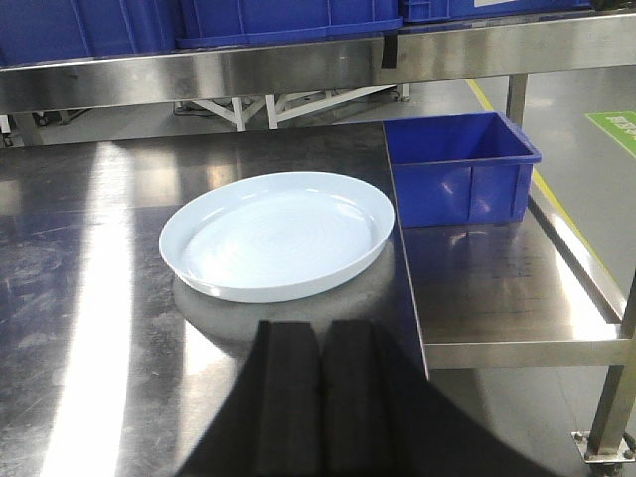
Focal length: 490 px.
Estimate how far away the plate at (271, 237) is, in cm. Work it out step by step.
Physical size ~ 17.4 cm
Edges: (161, 256), (394, 218)
Apparent size = sqrt((394 - 161)**2 + (256 - 218)**2) = 236 px
Depth = focal length * physical size / apparent size = 490 * 17.4 / 236 = 36.1 cm
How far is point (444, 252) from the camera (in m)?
1.08
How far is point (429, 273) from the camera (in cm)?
102.5
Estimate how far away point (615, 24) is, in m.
0.54
